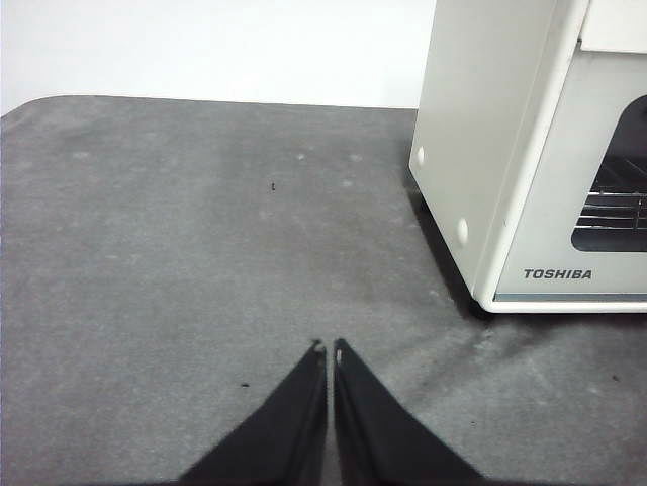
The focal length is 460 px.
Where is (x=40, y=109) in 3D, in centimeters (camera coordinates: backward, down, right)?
(-59.6, -17.3, -37.5)

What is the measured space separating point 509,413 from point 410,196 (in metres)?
0.246

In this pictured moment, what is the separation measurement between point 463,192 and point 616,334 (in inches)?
5.46

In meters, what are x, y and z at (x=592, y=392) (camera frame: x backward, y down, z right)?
(-0.264, 0.085, 0.150)

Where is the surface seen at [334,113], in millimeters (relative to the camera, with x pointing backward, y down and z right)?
(-654, -185, 4)

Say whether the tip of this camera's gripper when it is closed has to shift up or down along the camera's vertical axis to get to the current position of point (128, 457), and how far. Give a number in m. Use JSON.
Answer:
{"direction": "down", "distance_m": 0.070}

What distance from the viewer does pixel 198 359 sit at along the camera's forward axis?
265 millimetres

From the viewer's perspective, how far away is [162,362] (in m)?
0.261

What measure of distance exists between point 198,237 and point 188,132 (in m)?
0.240

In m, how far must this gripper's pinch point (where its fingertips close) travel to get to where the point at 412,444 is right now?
0.052

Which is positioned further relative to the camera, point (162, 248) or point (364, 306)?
point (162, 248)

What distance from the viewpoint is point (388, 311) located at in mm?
310

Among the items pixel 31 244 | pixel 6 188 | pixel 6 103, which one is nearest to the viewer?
pixel 31 244

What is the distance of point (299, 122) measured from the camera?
2.023 ft

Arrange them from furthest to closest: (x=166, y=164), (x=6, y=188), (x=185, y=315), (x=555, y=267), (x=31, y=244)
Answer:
(x=166, y=164)
(x=6, y=188)
(x=31, y=244)
(x=185, y=315)
(x=555, y=267)

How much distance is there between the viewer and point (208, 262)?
1.123 feet

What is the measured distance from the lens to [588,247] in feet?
0.849

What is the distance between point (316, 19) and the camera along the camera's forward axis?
61.0 centimetres

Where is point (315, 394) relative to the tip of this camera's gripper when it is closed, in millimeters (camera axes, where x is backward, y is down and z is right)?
(33, 0, -4)

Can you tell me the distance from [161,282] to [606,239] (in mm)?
280

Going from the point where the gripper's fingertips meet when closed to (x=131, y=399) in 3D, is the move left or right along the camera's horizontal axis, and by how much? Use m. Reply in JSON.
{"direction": "left", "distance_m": 0.105}

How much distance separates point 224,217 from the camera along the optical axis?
399mm

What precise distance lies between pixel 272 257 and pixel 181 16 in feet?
1.374

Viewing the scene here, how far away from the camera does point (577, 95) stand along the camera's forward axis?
8.12 inches

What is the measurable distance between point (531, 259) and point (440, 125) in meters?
0.129

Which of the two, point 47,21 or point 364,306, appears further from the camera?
point 47,21

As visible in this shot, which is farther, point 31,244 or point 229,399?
point 31,244
